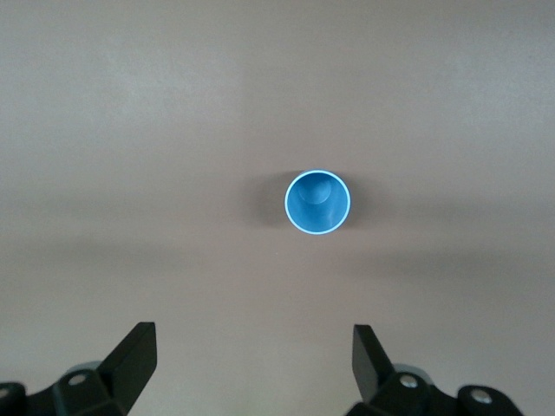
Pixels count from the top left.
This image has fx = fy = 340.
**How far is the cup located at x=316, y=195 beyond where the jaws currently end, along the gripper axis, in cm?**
about 34.4 centimeters

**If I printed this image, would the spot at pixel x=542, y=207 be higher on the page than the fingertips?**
yes

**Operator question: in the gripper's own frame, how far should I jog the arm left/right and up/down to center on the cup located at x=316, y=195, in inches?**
right: 2.7 inches, up: 1.6 inches

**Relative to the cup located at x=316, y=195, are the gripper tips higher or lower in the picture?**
lower

